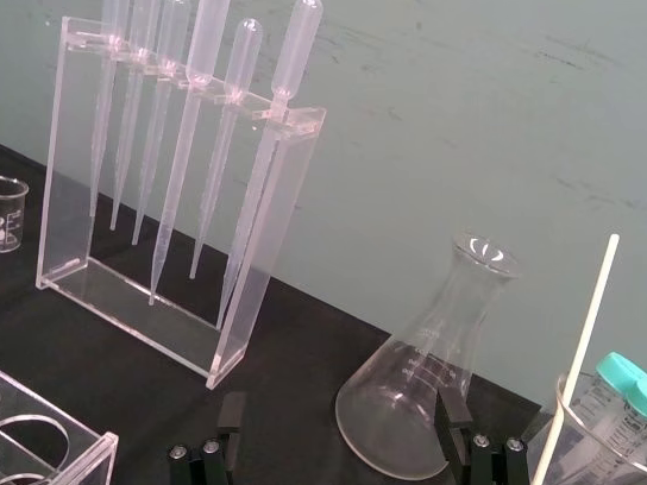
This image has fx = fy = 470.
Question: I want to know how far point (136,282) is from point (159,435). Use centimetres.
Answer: Straight-line distance, point (136,282) to point (159,435): 14.1 cm.

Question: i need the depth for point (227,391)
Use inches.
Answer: Looking through the camera, point (227,391) is about 12.2 in away.

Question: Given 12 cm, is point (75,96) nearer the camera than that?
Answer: No.

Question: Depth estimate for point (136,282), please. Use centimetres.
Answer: Measured from the camera, point (136,282) is 36.7 cm away.

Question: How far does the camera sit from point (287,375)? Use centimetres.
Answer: The camera sees point (287,375) at a depth of 34.2 cm.

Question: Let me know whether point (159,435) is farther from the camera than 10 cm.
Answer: Yes.

